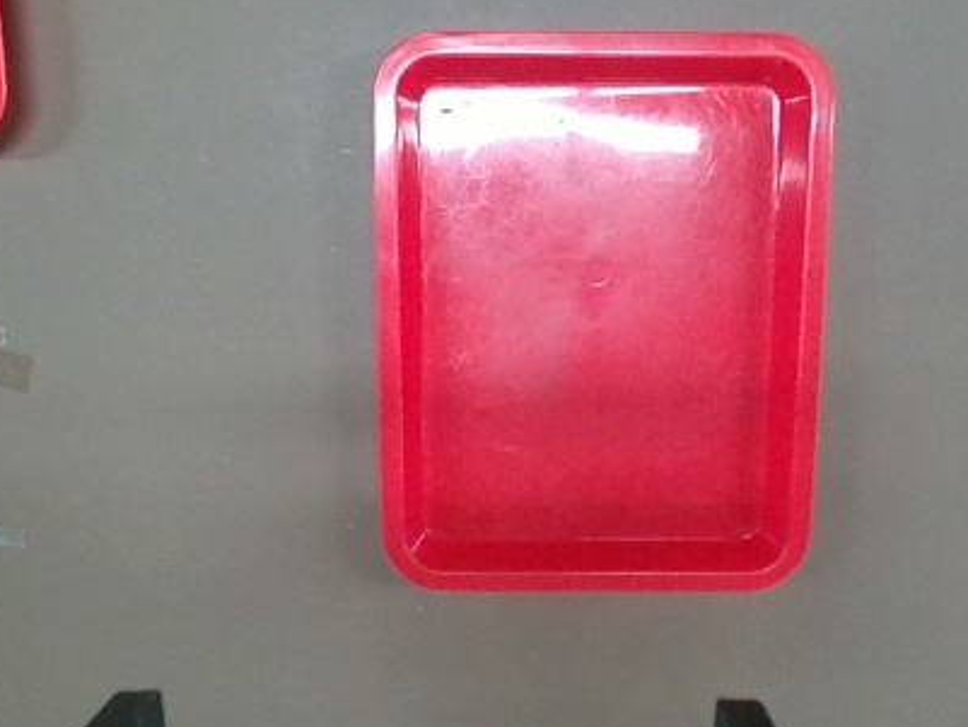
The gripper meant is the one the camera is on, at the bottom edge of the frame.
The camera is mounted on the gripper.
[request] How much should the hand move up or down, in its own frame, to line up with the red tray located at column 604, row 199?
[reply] 0.121 m up.
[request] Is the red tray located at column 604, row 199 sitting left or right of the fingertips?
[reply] Right.
